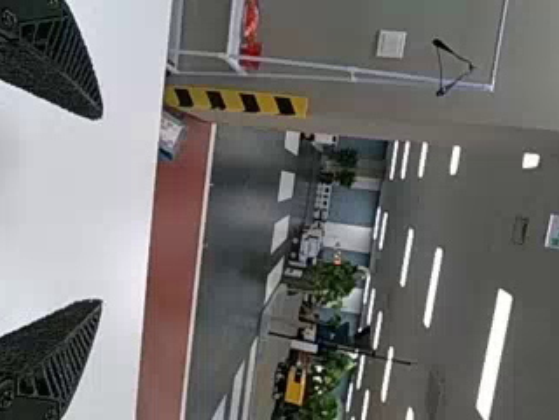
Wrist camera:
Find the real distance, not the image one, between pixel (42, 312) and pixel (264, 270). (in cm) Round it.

I'd say 601 cm.

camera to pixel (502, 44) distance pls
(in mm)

I'd estimate 1761 mm.

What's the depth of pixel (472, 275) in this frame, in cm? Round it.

461 cm.

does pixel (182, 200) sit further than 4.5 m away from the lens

Nope

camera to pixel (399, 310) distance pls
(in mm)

8093 mm from the camera.

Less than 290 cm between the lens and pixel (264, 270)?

Nope

